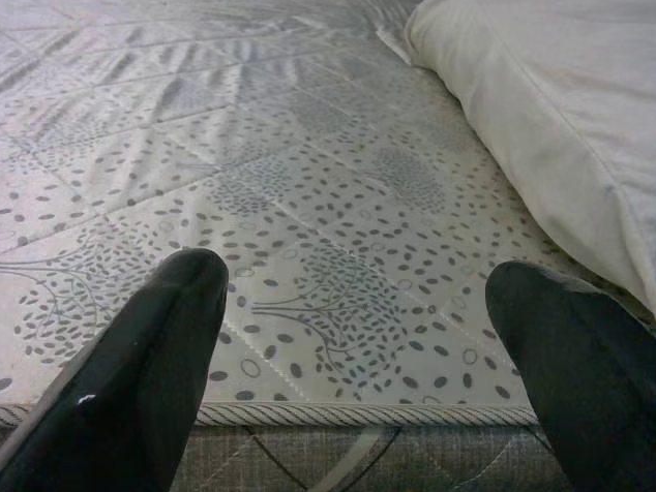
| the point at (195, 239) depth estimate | 291 mm |
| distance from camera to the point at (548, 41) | 368 mm |
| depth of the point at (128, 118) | 405 mm |
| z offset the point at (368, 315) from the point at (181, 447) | 187 mm |
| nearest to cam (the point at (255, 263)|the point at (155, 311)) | The point at (155, 311) |
